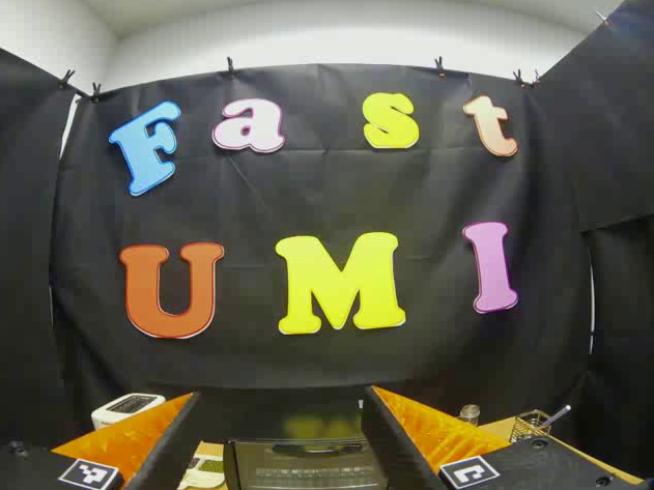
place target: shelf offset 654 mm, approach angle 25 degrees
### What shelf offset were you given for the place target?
The shelf offset is 654 mm.

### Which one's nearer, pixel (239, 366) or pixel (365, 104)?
Pixel (239, 366).

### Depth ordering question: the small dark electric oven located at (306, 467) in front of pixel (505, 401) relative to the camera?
Yes.

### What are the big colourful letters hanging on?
They are on a black cloth backdrop.

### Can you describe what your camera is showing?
Colourful letters spelling "Fast UMI" are on a black backdrop, with the two orange-and-black fingers of a gripper in front and a dark appliance and a few small items below.

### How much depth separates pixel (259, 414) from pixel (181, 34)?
Around 68.1 cm.

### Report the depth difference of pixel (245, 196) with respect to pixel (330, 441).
Around 47.1 cm.

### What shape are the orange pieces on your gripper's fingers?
They look roughly triangular, tapering to a point.

